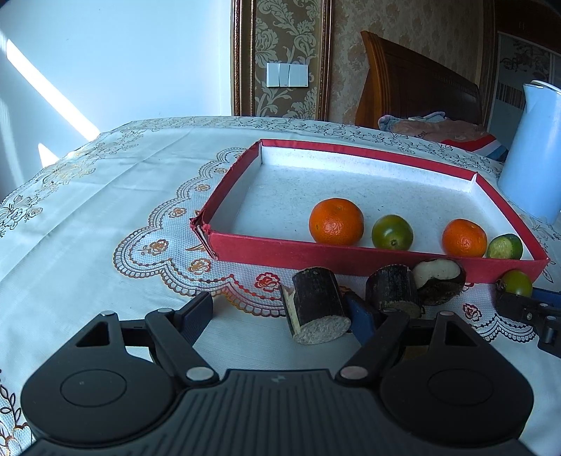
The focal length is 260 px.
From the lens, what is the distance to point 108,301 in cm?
15.6

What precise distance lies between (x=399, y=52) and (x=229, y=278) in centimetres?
143.2

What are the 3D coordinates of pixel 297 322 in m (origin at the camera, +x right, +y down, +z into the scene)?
(0.010, 0.045, 0.127)

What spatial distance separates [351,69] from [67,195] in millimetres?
1189

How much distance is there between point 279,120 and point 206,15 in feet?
1.633

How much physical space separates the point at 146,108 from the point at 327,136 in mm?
621

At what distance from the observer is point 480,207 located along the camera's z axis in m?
0.277

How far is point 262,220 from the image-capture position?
0.238m

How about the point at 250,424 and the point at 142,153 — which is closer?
the point at 250,424

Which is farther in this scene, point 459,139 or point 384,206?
point 459,139

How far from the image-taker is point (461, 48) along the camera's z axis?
52.93 inches

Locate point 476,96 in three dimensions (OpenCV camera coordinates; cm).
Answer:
(187.1, -128.2, 167.9)

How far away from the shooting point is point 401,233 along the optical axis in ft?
0.609

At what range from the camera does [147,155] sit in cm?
37.9

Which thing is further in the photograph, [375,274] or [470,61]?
[470,61]

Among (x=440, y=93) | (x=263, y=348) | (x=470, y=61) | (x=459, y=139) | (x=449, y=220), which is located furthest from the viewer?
(x=470, y=61)

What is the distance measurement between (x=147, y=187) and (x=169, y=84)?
0.623m

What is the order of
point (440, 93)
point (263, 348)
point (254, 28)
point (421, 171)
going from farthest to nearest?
point (440, 93) → point (254, 28) → point (421, 171) → point (263, 348)

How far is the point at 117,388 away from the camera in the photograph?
0.155 ft

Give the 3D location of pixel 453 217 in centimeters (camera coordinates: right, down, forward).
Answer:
(20.3, -1.8, 25.3)

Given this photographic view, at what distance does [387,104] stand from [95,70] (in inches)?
46.34

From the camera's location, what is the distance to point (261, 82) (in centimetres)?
79.6

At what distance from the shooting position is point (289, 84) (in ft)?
2.785
